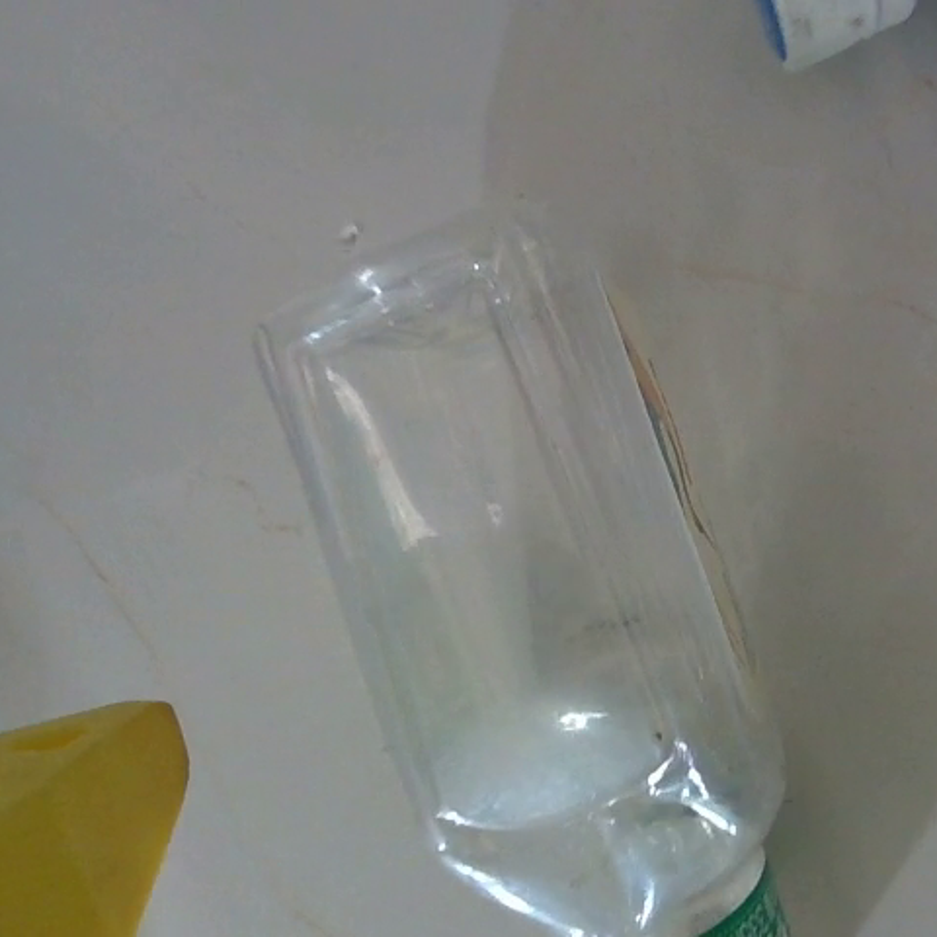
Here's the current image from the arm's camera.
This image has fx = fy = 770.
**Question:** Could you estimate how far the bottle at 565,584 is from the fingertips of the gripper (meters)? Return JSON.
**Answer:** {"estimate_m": 0.068}

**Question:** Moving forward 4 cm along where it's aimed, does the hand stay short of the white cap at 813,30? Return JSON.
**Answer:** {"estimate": true}

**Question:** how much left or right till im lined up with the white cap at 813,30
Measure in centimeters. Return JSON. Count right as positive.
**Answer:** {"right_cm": 4.1}

